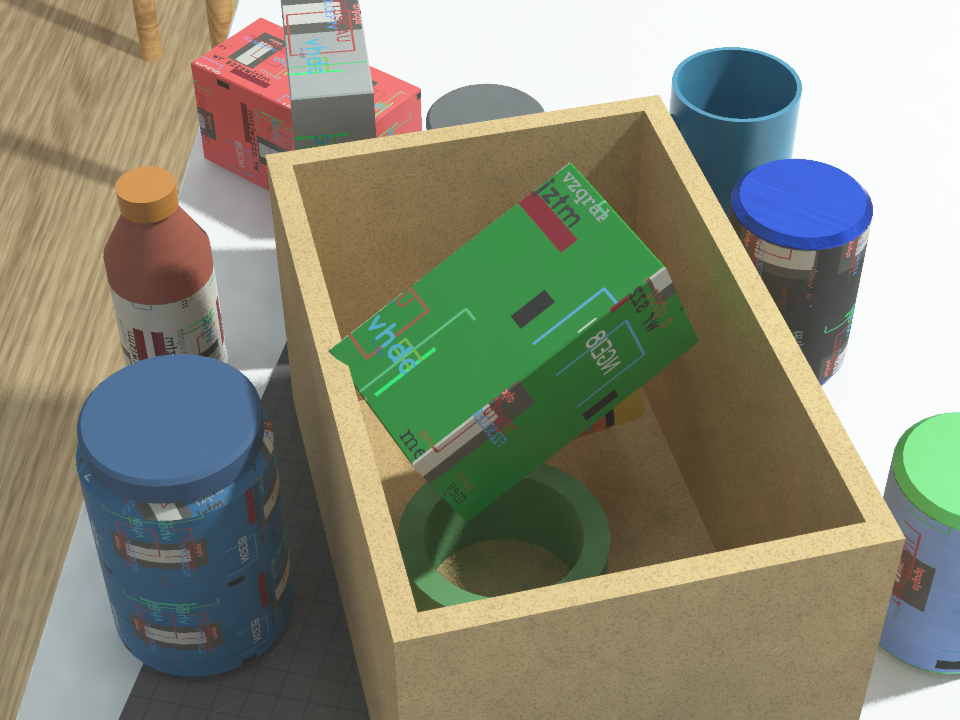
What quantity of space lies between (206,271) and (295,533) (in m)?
0.144

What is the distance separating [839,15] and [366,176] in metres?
0.521

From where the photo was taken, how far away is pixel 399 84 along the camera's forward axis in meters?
1.045

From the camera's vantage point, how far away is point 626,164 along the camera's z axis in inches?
34.79

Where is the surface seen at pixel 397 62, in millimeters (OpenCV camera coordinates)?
(-57, -205, 1196)

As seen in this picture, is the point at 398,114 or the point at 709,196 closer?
the point at 709,196

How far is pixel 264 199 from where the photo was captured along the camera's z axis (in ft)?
3.572

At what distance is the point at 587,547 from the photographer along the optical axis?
32.06 inches

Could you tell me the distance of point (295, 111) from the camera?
85.8cm

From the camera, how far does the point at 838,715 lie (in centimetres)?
74.0

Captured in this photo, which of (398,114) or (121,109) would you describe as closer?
(398,114)

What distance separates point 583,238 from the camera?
724mm

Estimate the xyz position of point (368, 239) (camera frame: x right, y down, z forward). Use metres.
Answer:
(-0.056, -0.061, 0.876)

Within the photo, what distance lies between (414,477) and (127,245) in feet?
0.625

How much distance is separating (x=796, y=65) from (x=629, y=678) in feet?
2.054

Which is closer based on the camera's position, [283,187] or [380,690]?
[380,690]

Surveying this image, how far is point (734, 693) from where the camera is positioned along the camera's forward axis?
708 millimetres

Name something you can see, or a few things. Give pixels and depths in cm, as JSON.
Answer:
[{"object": "bottle", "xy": [161, 273], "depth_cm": 88.2}, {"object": "jar", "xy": [186, 513], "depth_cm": 74.0}]
